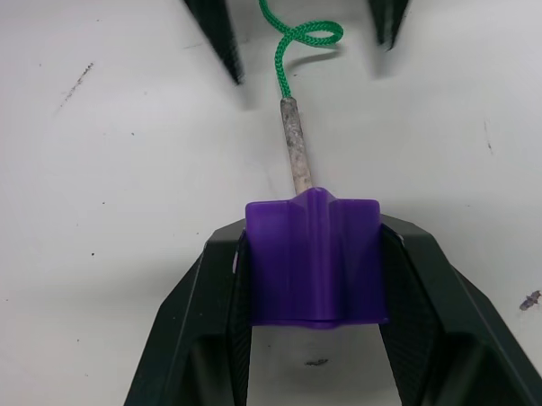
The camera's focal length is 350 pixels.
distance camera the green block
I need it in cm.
I don't see any green block in this image.
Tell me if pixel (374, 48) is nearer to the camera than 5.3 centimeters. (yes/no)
no
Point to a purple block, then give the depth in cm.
(315, 257), 7.4 centimeters
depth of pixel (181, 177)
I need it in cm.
It's roughly 10.7 centimeters from the lens.
